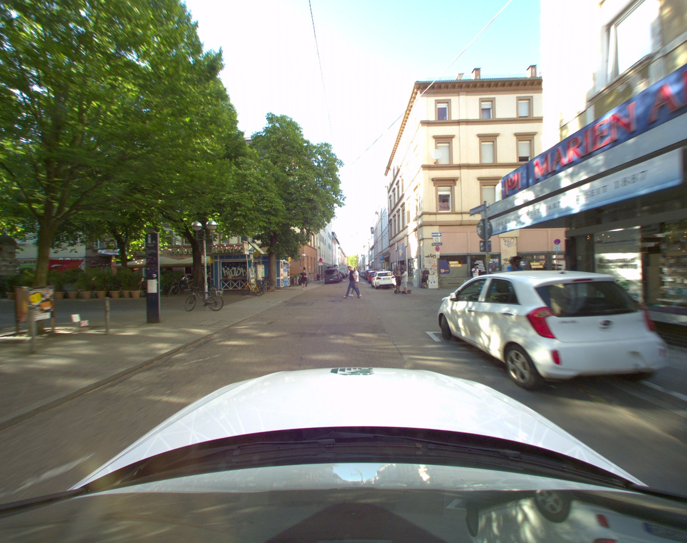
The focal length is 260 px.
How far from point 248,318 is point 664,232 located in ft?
36.1

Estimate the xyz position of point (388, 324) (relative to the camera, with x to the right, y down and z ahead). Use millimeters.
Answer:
(1149, 1512, 7262)

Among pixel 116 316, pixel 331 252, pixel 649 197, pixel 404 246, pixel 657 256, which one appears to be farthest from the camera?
pixel 331 252

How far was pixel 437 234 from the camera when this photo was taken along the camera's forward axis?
18878 mm

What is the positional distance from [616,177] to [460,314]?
10.5 feet

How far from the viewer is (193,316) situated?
9.20 metres

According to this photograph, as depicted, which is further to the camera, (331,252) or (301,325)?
(331,252)

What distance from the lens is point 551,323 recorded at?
10.2 ft

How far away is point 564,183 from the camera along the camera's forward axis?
496cm

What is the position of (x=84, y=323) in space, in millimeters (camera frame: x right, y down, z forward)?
(-8228, 1663, 8032)

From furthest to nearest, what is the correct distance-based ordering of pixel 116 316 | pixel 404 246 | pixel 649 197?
1. pixel 404 246
2. pixel 116 316
3. pixel 649 197

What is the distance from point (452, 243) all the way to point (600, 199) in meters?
16.5

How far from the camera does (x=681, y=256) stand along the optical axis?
496cm

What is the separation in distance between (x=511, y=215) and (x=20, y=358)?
10885mm

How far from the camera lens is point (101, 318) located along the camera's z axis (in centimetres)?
946

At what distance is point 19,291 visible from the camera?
669 cm

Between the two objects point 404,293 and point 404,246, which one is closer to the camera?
point 404,293

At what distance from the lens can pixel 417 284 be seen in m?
21.1

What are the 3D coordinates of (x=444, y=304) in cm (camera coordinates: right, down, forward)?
(214, 76, 572)

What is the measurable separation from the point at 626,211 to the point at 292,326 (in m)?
10.1

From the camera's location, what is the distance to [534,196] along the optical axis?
227 inches

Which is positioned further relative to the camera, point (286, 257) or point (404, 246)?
point (404, 246)

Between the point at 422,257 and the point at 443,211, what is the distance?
4.05m
